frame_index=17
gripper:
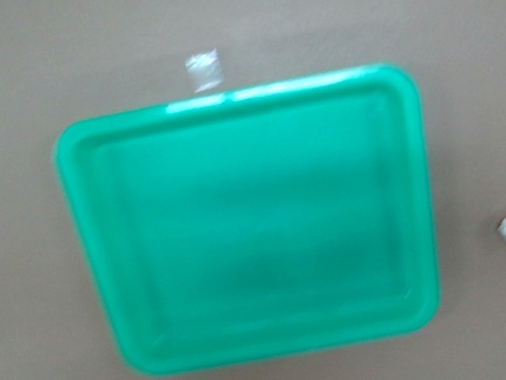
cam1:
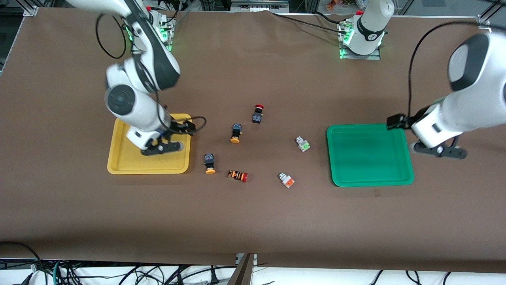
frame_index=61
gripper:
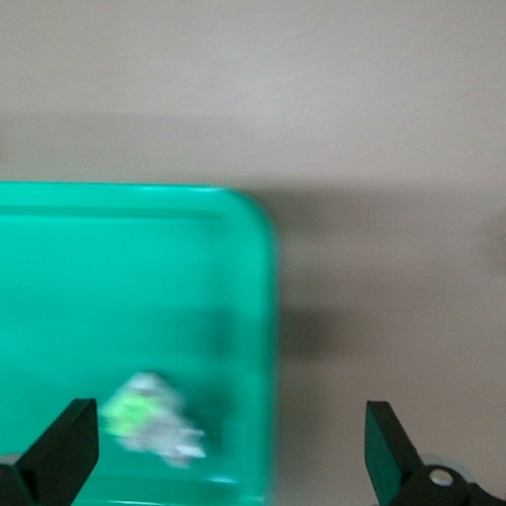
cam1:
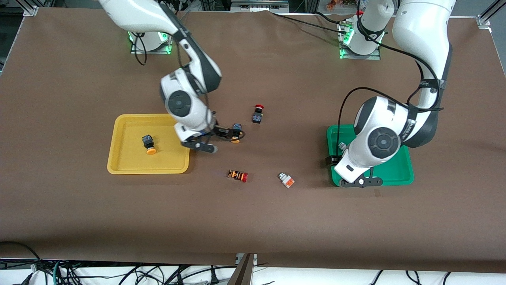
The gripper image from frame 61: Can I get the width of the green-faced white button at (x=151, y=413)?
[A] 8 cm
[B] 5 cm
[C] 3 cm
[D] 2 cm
B
